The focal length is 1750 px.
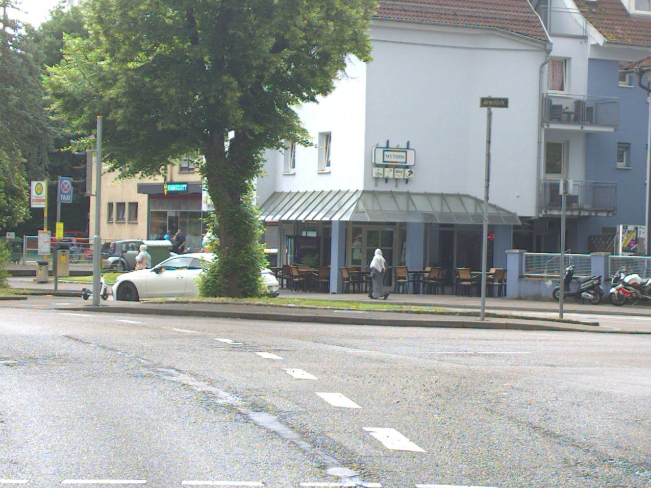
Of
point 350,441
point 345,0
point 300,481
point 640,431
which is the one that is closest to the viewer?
point 300,481

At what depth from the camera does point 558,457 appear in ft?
40.6

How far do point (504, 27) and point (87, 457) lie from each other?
47338 millimetres

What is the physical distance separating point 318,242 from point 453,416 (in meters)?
48.2

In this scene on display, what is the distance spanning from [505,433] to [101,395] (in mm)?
4116

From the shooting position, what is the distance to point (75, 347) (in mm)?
22578

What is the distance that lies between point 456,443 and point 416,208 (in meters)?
43.8

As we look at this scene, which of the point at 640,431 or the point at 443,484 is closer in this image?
the point at 443,484

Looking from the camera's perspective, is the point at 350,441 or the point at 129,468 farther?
the point at 350,441

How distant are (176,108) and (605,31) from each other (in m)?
25.8

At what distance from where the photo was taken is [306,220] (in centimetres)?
6677

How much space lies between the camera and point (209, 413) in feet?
48.6

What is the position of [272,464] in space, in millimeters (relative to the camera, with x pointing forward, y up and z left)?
(11582, -1451, 349)

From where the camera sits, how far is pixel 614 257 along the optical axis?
50212 millimetres

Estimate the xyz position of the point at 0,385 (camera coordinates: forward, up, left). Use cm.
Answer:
(1722, -138, 320)

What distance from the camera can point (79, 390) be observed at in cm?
1667

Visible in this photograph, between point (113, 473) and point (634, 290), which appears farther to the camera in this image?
point (634, 290)

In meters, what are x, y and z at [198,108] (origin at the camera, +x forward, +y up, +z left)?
(37.56, 2.89, 2.73)

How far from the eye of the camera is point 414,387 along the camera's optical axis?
1798 centimetres

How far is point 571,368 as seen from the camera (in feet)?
72.1

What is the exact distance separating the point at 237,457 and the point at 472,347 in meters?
14.4

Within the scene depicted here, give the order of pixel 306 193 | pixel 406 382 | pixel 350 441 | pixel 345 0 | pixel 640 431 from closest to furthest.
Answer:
1. pixel 350 441
2. pixel 640 431
3. pixel 406 382
4. pixel 345 0
5. pixel 306 193

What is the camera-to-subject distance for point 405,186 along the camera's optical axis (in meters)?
56.8
